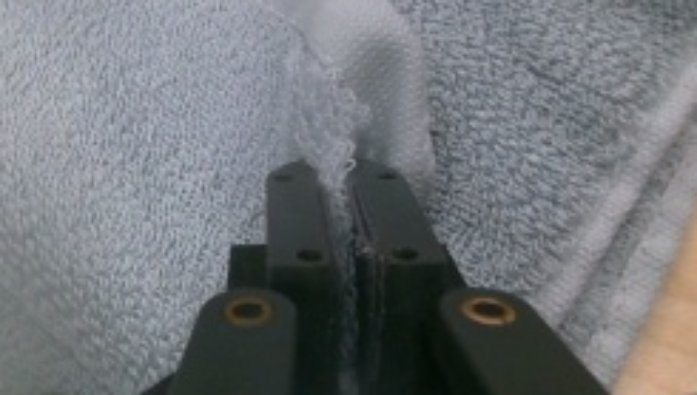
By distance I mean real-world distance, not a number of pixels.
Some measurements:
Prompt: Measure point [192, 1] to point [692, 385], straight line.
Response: 126 mm

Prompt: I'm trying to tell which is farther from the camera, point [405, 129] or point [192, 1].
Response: point [192, 1]

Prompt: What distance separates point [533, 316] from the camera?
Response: 71 mm

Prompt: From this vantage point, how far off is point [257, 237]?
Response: 104 mm

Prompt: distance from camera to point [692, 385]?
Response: 107 mm

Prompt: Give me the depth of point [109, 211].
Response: 110 mm

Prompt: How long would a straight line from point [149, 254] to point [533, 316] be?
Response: 64 mm

